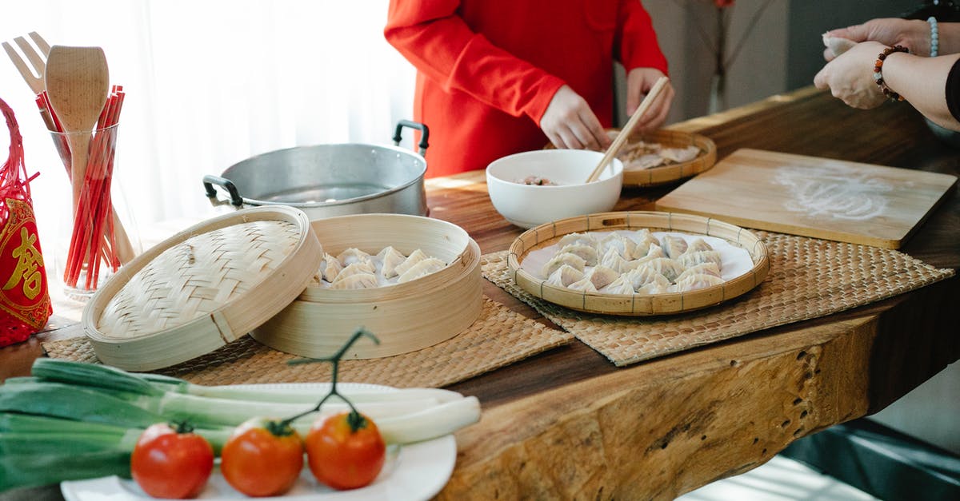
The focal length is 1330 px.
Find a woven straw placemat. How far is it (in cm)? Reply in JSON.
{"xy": [393, 371], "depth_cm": 128.2}
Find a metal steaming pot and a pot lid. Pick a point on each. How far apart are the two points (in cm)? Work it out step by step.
Metal steaming pot: at (330, 177), depth ~ 167.7 cm
Pot lid: at (202, 288), depth ~ 127.0 cm
Gap across the image ~ 14.9 cm
Depth gap = 167.7 - 127.0 = 40.7 cm
Total distance = sqrt(gap across the image**2 + depth gap**2) = sqrt(14.9**2 + 40.7**2) = 43.3 cm
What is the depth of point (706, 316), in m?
1.369
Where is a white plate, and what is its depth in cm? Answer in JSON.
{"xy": [389, 487], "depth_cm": 107.8}
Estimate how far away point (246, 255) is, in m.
1.301
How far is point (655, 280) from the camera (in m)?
1.388
